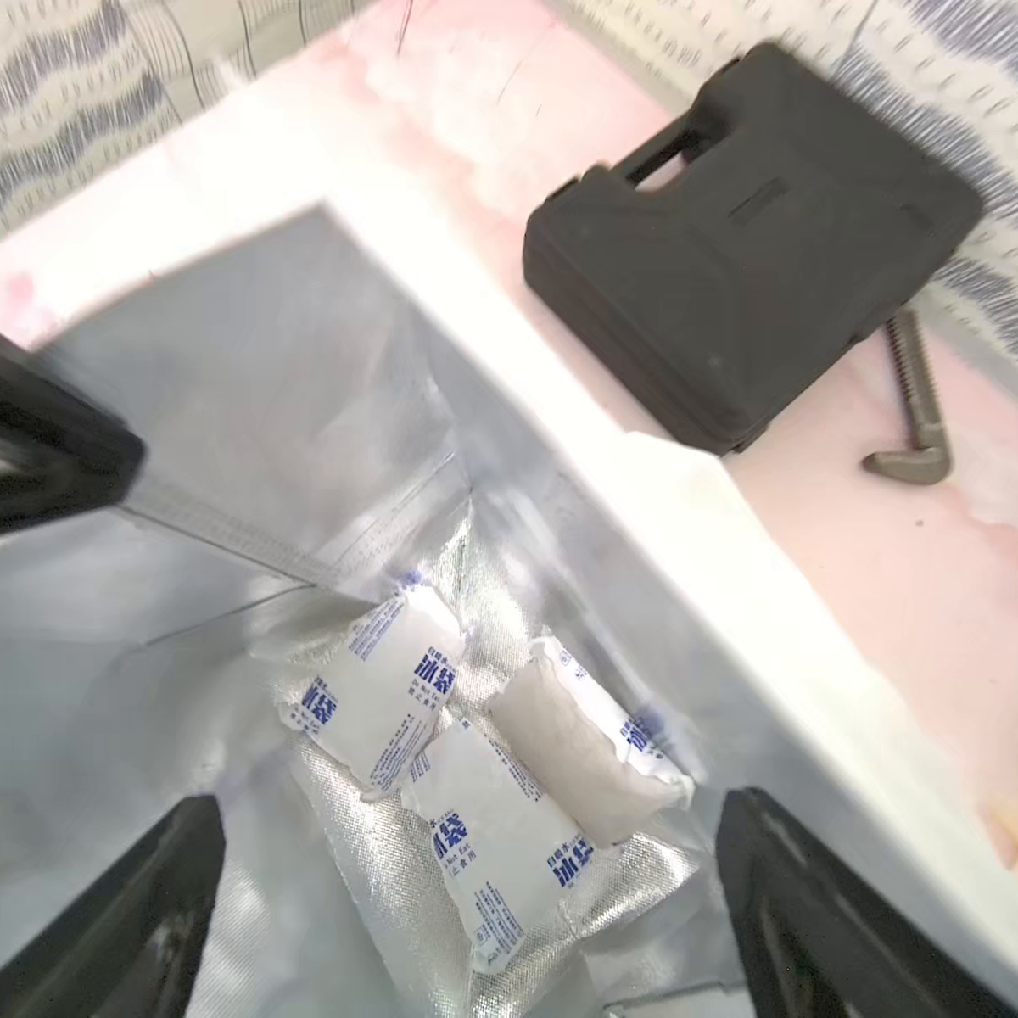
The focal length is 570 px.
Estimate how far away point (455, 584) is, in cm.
32.9
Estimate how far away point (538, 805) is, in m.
0.292
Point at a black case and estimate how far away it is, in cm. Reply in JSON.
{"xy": [719, 281], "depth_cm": 34.0}
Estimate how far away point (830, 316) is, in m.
0.329
